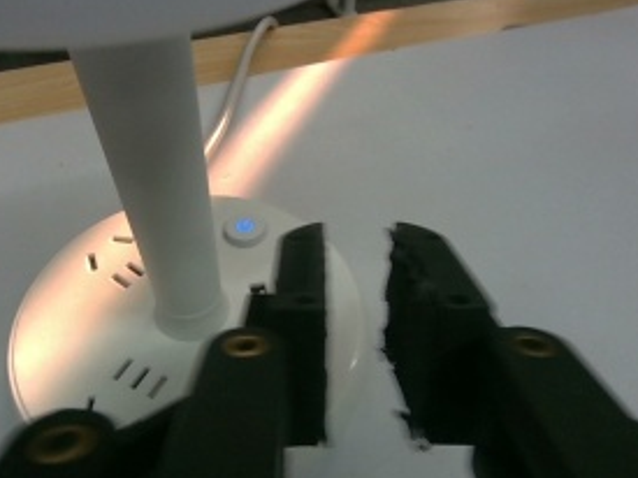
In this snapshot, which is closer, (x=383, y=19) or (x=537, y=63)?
(x=537, y=63)

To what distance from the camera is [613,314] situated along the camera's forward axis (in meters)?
0.214

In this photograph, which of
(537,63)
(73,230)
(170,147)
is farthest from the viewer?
(537,63)

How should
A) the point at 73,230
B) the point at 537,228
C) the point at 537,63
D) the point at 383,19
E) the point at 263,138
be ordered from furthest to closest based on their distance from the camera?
the point at 383,19
the point at 537,63
the point at 263,138
the point at 537,228
the point at 73,230

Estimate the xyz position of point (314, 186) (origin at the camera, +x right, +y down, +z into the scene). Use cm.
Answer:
(-0.3, -2.6, 25.5)

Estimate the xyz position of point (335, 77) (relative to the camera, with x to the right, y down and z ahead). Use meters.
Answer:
(0.010, -0.103, 0.326)

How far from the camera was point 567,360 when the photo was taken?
69 mm

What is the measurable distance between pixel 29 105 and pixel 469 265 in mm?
269

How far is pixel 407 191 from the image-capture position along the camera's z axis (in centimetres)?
25.7

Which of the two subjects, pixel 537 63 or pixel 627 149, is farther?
pixel 537 63

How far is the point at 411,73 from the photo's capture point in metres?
0.336

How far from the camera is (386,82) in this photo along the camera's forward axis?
32.6 cm

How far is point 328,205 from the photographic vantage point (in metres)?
0.246

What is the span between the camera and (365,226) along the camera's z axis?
0.239 meters

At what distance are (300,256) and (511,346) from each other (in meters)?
0.041

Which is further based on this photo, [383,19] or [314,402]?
[383,19]

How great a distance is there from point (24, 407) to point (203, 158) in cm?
9.1

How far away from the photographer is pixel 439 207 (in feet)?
0.824

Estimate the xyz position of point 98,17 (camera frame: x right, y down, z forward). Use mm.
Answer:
(-30, -30, 68)

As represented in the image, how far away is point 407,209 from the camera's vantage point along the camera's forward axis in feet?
0.818

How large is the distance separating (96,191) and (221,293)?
0.117 metres

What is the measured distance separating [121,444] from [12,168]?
236 mm
